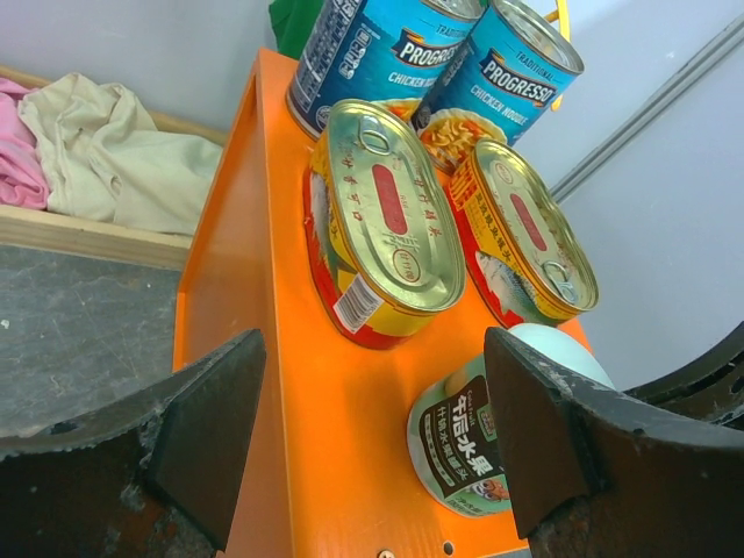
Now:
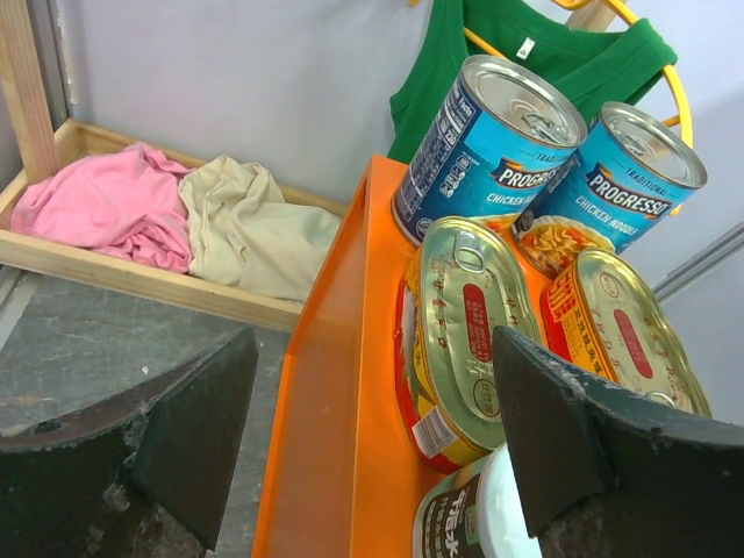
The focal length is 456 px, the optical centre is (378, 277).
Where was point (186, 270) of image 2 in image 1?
[43, 206]
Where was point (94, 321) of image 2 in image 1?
out of view
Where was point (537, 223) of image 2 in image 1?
[435, 118]
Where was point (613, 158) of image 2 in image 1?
[504, 42]
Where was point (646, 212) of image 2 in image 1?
[535, 99]
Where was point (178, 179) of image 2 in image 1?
[16, 100]
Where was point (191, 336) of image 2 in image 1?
[61, 282]
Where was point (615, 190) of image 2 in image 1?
[507, 75]
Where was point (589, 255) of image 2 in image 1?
[485, 146]
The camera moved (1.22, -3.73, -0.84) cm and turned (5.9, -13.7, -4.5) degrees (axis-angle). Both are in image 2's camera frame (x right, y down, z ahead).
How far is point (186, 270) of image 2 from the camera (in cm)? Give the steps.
In image 1: (43, 206)
Lens distortion: small
Without the rotation = (43, 206) rotated by (-5.9, 13.7, 4.5) degrees = (195, 241)
Parallax in y = 241 - 270 = -29 px
Pixels from centre = 241 - 277 = -36 px
Depth = (focal length * move down - pixels from centre * move ahead) / parallax = (456 * (-3.73) - (-36) * (-0.84)) / (-29) = (-1700.88 - 30.24) / (-29) = -1731.12 / (-29) = 59.7 cm
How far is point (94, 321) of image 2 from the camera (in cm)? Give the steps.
In image 1: out of view, so can't triangulate
Depth by eye ~ 54.9 cm
